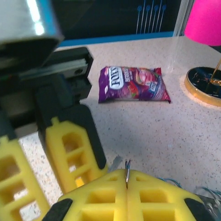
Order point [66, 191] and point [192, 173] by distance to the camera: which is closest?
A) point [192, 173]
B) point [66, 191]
B)
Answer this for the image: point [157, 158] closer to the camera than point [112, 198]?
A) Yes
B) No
B)
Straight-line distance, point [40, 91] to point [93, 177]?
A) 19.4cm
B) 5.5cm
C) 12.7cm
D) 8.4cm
B)
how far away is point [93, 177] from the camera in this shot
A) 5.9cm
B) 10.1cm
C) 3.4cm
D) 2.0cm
B)
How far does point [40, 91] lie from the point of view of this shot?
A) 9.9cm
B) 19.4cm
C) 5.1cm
A)
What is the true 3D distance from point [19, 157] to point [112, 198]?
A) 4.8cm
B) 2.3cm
A)
